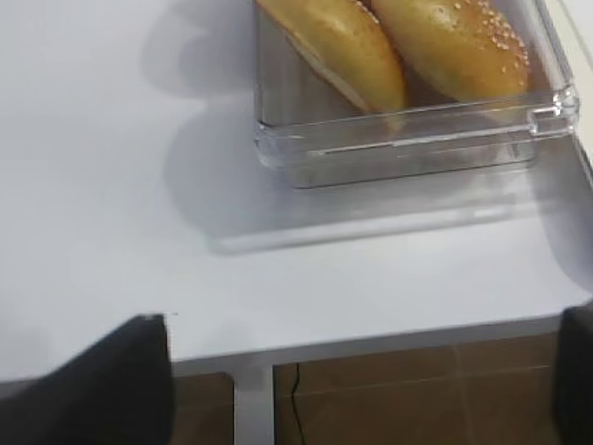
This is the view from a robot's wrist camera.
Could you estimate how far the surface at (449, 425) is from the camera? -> 106.6 cm
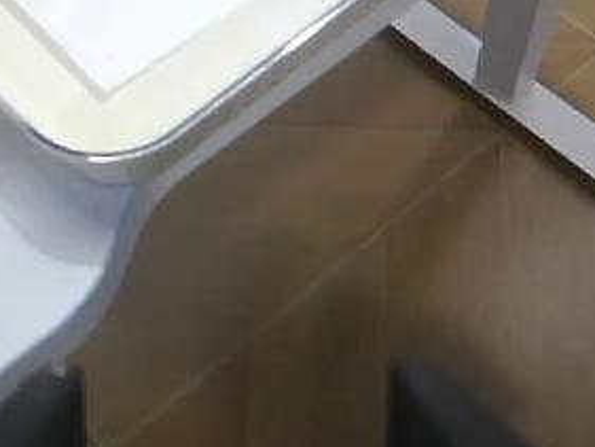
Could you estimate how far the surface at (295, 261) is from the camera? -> 125.8 cm
